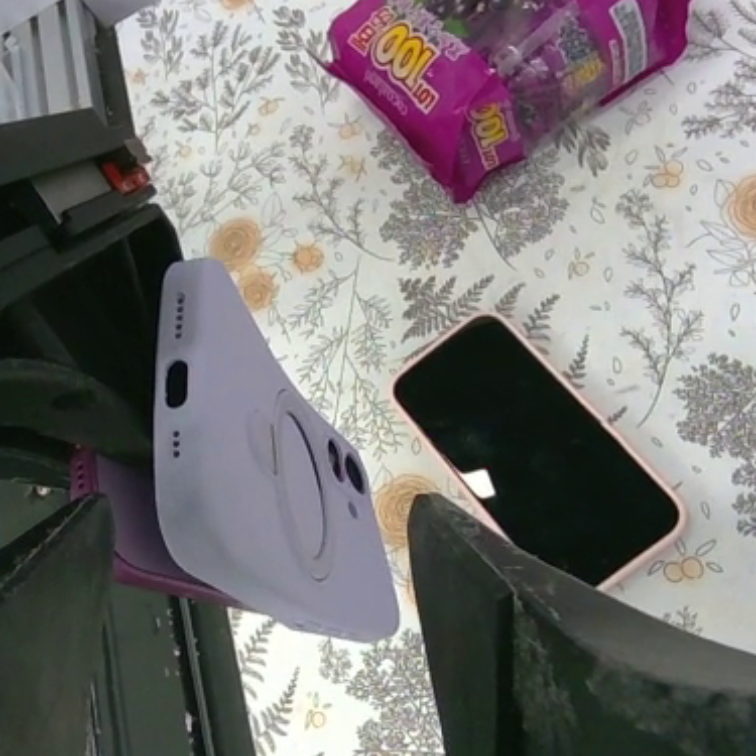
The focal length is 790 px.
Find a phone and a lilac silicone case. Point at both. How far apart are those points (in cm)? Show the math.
Phone: pixel (563, 486), depth ≈ 37.8 cm
Lilac silicone case: pixel (259, 517), depth ≈ 18.5 cm
Gap across the image ≈ 14.5 cm
Depth gap = 37.8 - 18.5 = 19.3 cm
Straight-line distance = sqrt(gap across the image^2 + depth gap^2) = sqrt(14.5^2 + 19.3^2) = 24.1 cm
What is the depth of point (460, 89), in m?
0.401
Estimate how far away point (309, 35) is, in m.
0.554
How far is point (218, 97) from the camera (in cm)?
57.2
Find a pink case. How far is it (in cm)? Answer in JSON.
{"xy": [621, 575], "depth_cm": 35.7}
